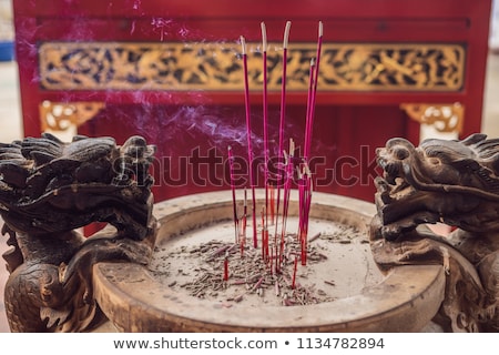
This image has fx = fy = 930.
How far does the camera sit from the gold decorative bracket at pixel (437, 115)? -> 2.14 m
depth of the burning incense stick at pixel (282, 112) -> 1.28 m
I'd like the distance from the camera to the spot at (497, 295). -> 1.25 m
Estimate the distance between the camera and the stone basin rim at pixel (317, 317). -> 1.12 m
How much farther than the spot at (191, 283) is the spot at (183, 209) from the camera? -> 0.23 m
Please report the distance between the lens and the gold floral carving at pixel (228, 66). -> 2.10 m
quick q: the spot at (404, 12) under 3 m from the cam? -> Yes
